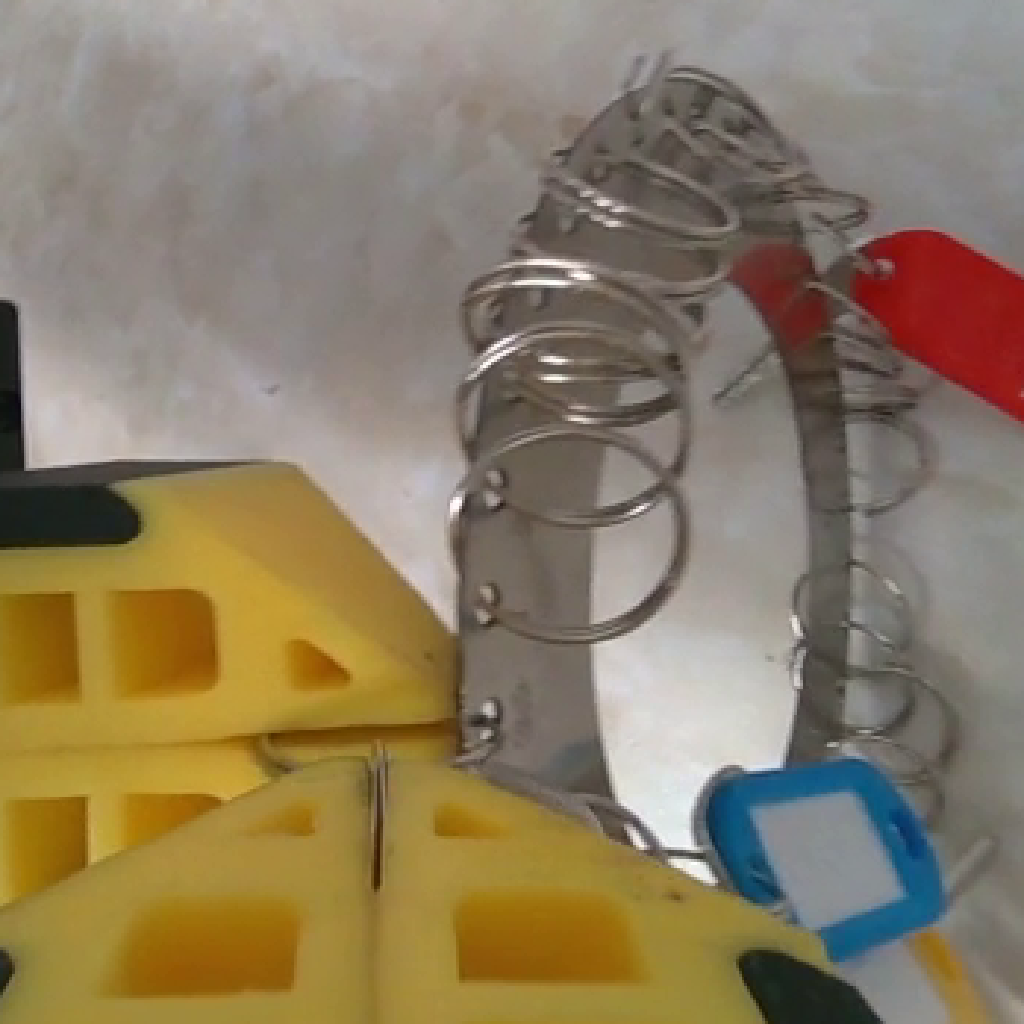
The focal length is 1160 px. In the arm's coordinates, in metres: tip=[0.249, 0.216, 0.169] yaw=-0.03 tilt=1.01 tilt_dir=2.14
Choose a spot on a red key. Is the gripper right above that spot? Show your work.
Red key: at (957, 313)
Spot straight below the gripper: (759, 804)
Offset right in the image ≈ 0.016 m
Offset up in the image ≈ 0.084 m
Image right, in the arm's axes = (cos(yaw), sin(yaw)) = (cos(-0.03), sin(-0.03)) = (1.000, -0.030)
Image up, in the arm's axes = (-sin(yaw), cos(yaw)) = (0.030, 1.000)
Move = offset right × image right + offset up × image up = 0.016 × (1.000, -0.030) + 0.084 × (0.030, 1.000) = (0.019, 0.084) m
Goal = tip + move = (0.249, 0.216) + (0.019, 0.084) = (0.268, 0.300) m
Distance to move = √(0.019² + 0.084²) = 0.086 m
Lined up (within 0.02 m)? 0.086 ≥ 0.02, so no
